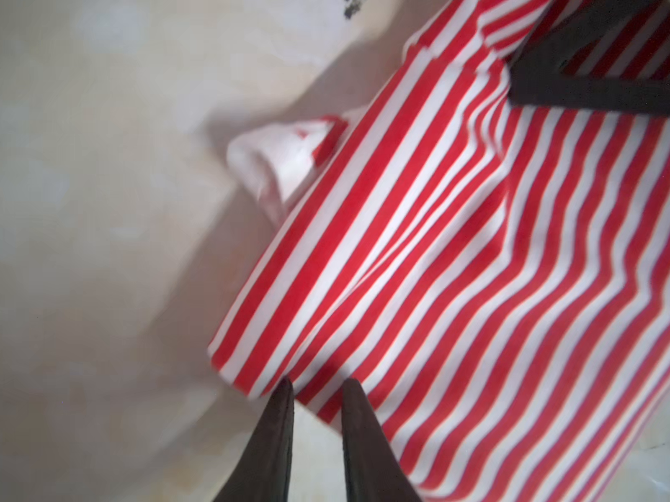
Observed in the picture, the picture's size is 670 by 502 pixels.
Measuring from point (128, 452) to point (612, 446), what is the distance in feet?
0.589

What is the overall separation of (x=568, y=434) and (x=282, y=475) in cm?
11.0

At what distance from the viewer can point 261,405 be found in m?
0.105

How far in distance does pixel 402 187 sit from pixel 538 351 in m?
0.080

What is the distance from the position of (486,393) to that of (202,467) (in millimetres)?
106

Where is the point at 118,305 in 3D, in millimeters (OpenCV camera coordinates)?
(-68, 16, 83)

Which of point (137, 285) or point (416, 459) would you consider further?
point (416, 459)

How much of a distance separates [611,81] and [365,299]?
0.100m

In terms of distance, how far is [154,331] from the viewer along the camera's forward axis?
8.8 centimetres

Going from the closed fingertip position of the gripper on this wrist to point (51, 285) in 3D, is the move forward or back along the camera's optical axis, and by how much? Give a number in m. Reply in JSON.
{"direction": "back", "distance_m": 0.019}

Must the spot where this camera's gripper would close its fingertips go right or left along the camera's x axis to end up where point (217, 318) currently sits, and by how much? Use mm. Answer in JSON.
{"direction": "left", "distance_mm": 33}

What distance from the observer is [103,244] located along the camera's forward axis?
0.080m

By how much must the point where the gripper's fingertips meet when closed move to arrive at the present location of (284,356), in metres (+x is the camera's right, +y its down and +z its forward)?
(-0.006, -0.020, -0.015)

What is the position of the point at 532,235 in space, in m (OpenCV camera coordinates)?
(0.071, -0.005, 0.107)

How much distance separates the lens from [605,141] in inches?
4.30

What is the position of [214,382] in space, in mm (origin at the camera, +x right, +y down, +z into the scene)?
(-43, 43, 97)

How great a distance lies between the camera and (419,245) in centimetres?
9.9

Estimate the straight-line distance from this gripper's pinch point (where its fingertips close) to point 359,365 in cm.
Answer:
2.0

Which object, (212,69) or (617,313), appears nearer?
(212,69)

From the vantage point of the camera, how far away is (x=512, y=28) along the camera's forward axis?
97mm

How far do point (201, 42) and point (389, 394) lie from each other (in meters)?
0.128

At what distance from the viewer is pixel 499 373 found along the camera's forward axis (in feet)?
0.363

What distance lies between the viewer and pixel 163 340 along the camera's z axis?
0.293 feet

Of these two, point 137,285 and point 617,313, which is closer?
point 137,285

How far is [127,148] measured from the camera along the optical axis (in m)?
0.079
